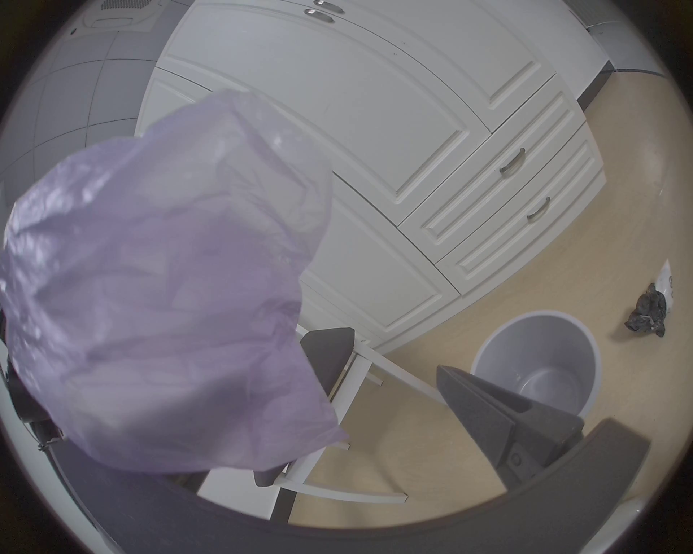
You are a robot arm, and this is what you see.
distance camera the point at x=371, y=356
40.0 centimeters

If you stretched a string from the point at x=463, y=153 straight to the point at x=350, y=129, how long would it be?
31.4 centimeters

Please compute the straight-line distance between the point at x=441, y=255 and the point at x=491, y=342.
34.4 centimeters

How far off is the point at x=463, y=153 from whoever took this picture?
40.0 centimeters

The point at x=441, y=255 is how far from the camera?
57.4 centimeters

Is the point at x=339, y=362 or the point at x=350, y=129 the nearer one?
the point at x=339, y=362

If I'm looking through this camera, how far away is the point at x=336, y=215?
57.0 centimeters

